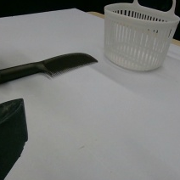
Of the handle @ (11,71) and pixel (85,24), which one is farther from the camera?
pixel (85,24)
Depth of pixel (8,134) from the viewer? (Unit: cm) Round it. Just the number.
7
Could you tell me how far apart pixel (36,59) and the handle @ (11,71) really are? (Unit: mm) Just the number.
76
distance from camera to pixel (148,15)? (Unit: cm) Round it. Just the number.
36
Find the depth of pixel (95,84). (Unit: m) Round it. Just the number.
0.31
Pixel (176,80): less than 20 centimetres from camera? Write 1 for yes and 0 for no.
0
